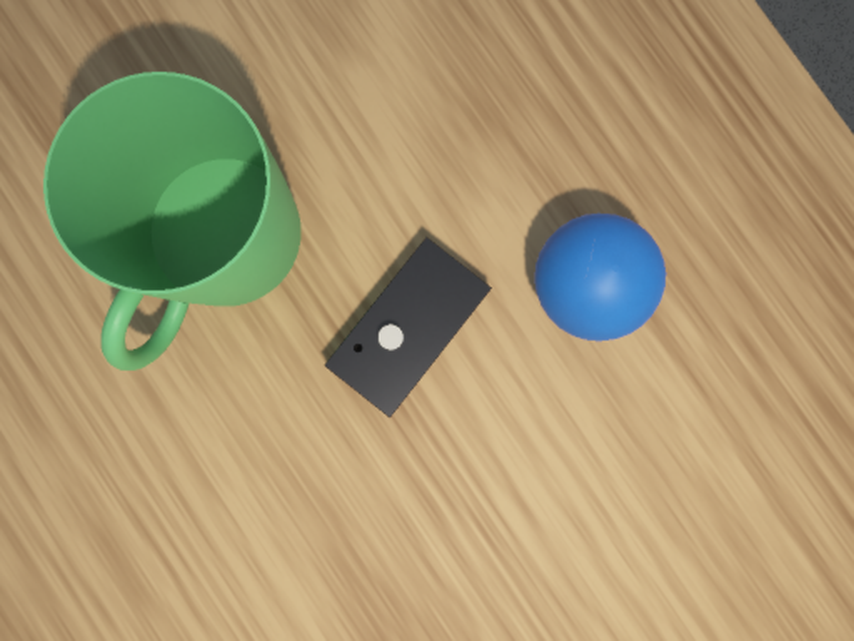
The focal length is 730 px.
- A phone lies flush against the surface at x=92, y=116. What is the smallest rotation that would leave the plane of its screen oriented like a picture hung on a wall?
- 1°.
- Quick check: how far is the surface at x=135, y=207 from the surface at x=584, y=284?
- 9 inches.
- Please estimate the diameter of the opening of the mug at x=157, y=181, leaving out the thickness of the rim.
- 4 inches.
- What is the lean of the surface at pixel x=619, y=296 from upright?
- 66°.
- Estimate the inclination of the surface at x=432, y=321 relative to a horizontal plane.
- 0°.
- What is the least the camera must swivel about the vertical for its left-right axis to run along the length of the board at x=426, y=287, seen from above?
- 52°.
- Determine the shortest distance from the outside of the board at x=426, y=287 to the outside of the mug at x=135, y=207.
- 2 inches.
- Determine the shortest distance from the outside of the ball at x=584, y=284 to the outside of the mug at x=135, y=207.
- 5 inches.
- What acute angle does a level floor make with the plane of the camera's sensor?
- 4°.
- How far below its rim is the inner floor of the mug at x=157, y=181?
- 4 inches.
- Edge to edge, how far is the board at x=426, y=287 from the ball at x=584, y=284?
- 1 inch.
